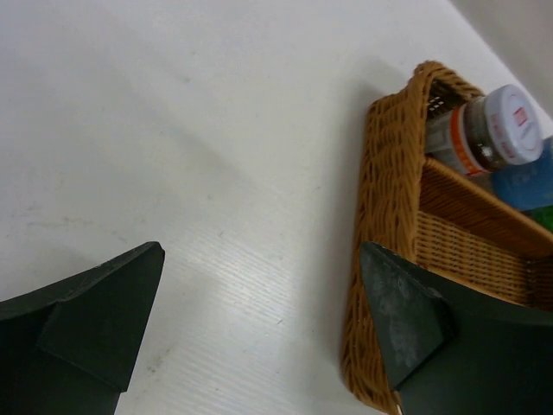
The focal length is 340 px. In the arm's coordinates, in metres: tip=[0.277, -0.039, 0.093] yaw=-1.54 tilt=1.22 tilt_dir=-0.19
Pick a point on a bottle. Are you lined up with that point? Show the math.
Bottle: at (523, 186)
Spot straight below the gripper: (199, 268)
Offset right in the image ≈ 0.263 m
Offset up in the image ≈ 0.078 m
Image right, in the arm's axes = (cos(yaw), sin(yaw)) = (cos(-1.54), sin(-1.54)) = (0.031, -1.000)
Image up, in the arm's axes = (-sin(yaw), cos(yaw)) = (1.000, 0.031)
Move = offset right × image right + offset up × image up = 0.263 × (0.031, -1.000) + 0.078 × (1.000, 0.031) = (0.086, -0.261) m
Goal = tip + move = (0.277, -0.039) + (0.086, -0.261) = (0.363, -0.300) m
Length of the move = √(0.086² + (-0.261)²) = 0.275 m
Lined up (within 0.02 m)? 0.275 ≥ 0.02, so no
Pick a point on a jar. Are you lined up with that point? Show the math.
Jar: at (492, 133)
Spot straight below the gripper: (199, 268)
Offset right in the image ≈ 0.183 m
Offset up in the image ≈ 0.098 m
Image right, in the arm's axes = (cos(yaw), sin(yaw)) = (cos(-1.54), sin(-1.54)) = (0.031, -1.000)
Image up, in the arm's axes = (-sin(yaw), cos(yaw)) = (1.000, 0.031)
Move = offset right × image right + offset up × image up = 0.183 × (0.031, -1.000) + 0.098 × (1.000, 0.031) = (0.104, -0.180) m
Goal = tip + move = (0.277, -0.039) + (0.104, -0.180) = (0.381, -0.219) m
Length of the move = √(0.104² + (-0.180)²) = 0.208 m
Lined up (within 0.02 m)? 0.208 ≥ 0.02, so no
